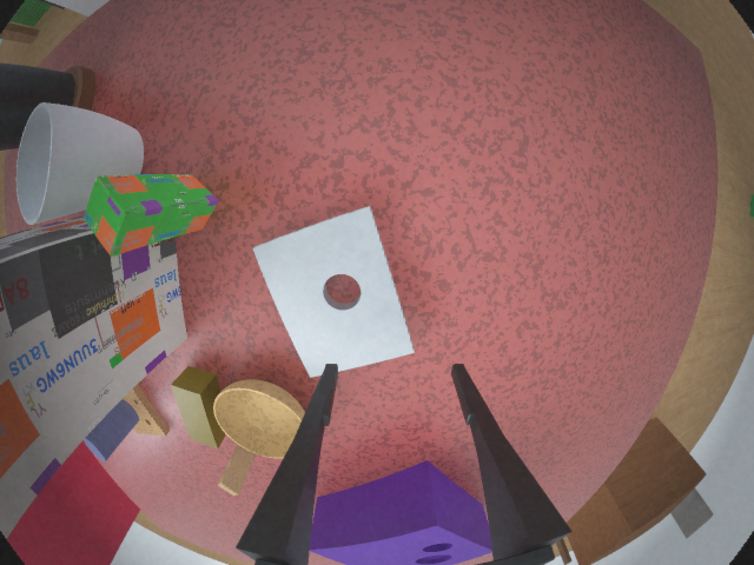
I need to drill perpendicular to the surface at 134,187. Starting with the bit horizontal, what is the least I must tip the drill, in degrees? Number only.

0

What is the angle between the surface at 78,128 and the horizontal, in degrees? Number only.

88

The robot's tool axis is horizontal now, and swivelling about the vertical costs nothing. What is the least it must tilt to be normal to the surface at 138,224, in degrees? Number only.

0

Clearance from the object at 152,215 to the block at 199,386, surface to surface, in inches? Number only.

4.5

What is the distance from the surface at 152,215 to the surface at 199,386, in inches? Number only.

5.3

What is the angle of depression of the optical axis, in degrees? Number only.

72

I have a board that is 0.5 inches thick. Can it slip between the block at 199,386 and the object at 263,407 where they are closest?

no

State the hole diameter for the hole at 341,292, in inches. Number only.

0.9

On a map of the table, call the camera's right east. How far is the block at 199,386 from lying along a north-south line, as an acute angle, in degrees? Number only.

5

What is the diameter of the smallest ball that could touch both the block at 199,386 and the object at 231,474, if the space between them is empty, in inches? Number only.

0.5

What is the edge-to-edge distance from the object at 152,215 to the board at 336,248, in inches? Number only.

1.5

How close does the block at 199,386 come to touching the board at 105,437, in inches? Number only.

2.7

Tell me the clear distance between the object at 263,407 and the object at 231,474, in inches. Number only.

0.5

